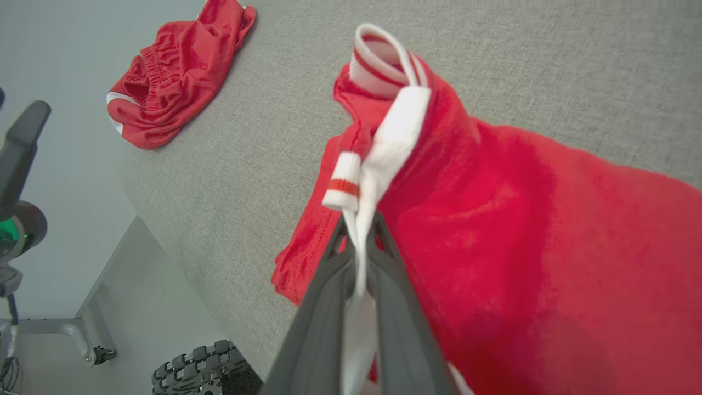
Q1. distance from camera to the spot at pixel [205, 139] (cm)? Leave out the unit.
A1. 26.8

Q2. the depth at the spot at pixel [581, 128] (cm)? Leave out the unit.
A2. 12.6

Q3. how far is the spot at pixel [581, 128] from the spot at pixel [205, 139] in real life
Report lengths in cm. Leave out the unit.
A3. 29.2

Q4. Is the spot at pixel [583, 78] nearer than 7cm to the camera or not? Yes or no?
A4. no

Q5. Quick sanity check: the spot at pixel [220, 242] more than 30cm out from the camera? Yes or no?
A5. no

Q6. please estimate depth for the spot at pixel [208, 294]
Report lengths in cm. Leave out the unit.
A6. 21.2

